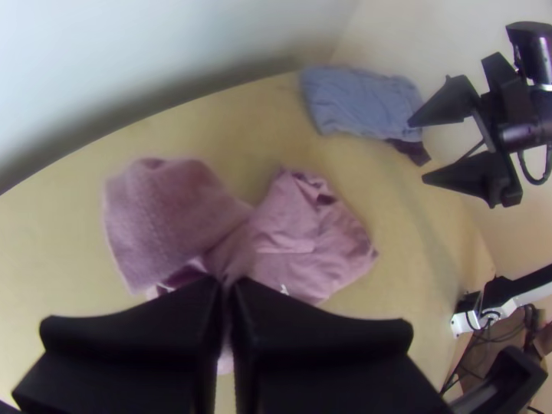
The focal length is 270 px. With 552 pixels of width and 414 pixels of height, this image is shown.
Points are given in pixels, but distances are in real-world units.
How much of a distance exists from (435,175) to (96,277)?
0.405 meters

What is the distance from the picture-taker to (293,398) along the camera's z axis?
0.110 ft

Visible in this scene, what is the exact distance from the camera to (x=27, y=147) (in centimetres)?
38.9

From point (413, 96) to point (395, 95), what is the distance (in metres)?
0.054

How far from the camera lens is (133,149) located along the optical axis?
0.363 metres

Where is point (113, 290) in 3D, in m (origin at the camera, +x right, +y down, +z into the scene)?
(-0.202, 0.107, 0.276)

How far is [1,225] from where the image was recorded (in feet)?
0.777

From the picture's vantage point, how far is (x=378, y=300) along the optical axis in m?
0.396

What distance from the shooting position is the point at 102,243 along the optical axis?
0.294m

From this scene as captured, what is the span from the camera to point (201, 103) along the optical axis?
17.45 inches

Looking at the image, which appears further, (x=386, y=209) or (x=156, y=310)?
(x=386, y=209)

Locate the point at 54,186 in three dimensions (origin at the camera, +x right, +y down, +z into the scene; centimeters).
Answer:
(-32.9, -3.4, 29.5)

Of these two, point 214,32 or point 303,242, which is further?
point 214,32

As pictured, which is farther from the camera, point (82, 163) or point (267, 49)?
point (267, 49)

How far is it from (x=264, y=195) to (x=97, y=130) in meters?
0.469

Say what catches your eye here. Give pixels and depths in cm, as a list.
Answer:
- blue garment (353, 100): 51.3 cm

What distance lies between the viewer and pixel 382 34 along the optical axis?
80.1cm

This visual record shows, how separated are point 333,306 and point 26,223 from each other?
1.565 feet
